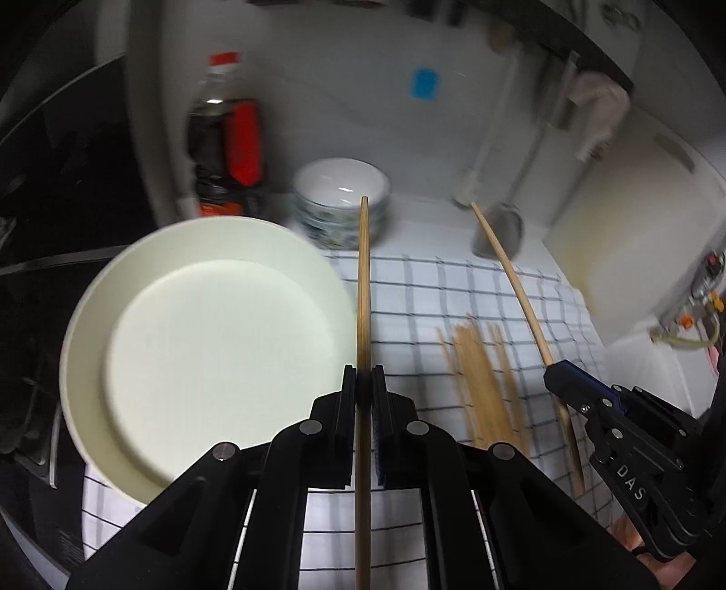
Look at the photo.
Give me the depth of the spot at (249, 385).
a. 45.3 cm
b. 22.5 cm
b.
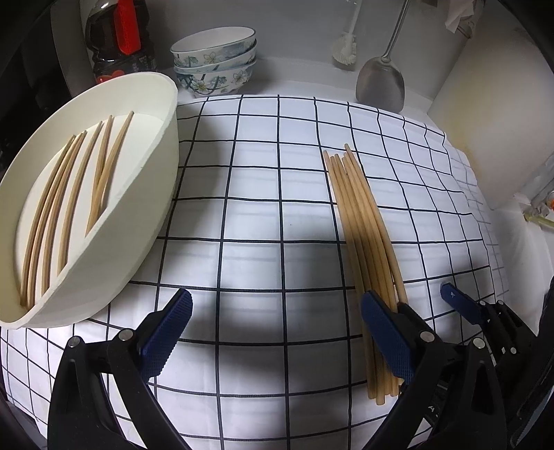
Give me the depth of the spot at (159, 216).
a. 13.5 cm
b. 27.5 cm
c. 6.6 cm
a.
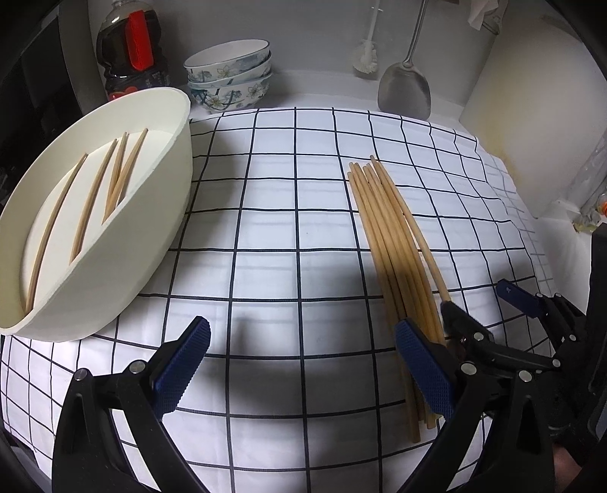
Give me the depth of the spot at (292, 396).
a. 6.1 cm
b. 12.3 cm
b.
